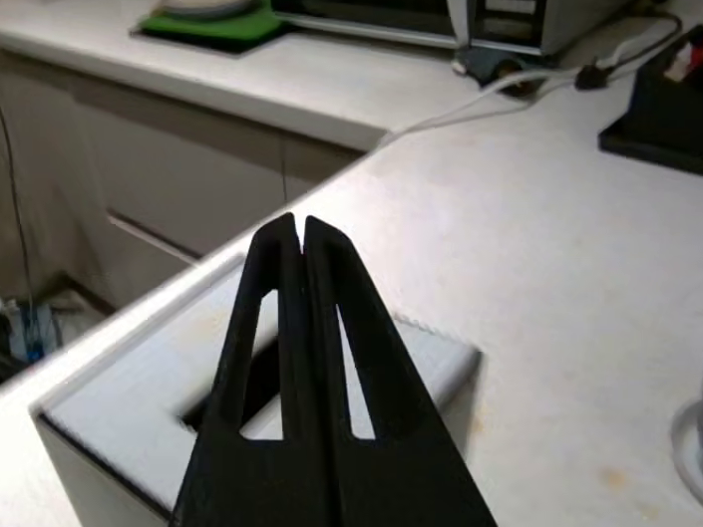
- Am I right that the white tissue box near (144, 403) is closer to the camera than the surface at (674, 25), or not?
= Yes.
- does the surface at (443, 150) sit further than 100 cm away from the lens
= No.
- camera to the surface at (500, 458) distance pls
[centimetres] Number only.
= 41.9
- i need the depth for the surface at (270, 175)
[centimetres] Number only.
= 102.4
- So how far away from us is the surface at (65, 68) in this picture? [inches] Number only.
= 49.3
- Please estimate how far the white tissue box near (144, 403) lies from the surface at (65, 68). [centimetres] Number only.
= 121.1
